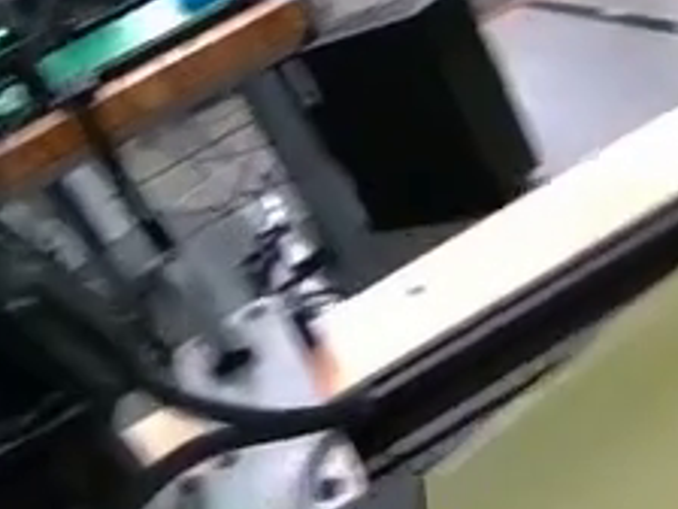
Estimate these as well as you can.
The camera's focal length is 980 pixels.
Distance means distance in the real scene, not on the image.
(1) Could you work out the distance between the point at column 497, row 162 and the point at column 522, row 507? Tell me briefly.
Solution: 2.12 meters or so.
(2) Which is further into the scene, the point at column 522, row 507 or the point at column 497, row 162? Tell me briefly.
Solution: The point at column 497, row 162, by depth.
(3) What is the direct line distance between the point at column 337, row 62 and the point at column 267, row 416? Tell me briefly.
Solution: approx 2.09 meters
